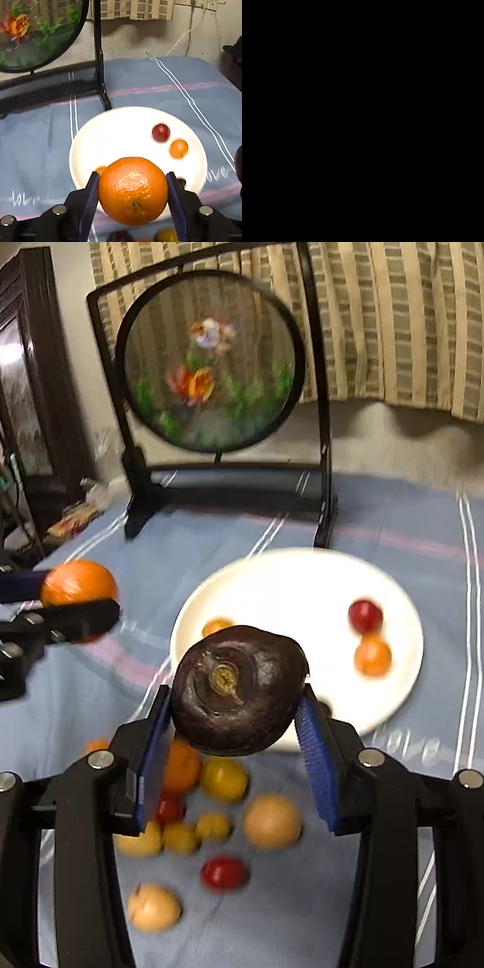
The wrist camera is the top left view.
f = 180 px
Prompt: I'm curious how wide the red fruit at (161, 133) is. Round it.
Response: 4 cm.

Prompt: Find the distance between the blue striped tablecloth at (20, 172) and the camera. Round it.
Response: 31 cm.

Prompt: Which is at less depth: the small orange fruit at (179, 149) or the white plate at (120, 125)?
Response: The small orange fruit.

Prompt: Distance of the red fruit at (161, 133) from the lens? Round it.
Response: 36 cm.

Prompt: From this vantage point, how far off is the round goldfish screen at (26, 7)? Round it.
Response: 27 cm.

